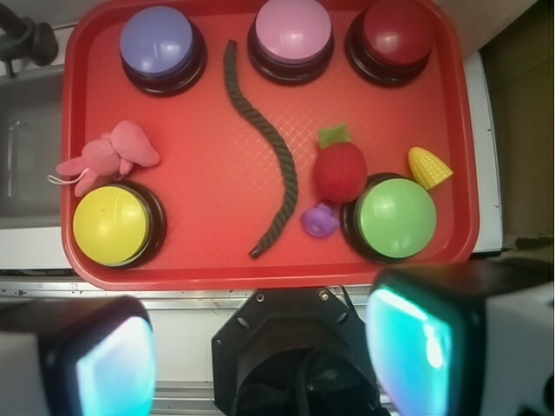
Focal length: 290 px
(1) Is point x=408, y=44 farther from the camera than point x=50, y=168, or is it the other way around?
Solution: point x=50, y=168
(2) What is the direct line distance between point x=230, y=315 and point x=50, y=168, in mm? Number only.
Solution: 251
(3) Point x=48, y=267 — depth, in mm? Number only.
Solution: 295
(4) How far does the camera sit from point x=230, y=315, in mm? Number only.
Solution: 291
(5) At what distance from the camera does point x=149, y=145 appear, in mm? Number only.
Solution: 274
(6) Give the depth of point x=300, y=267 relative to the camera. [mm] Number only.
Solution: 281
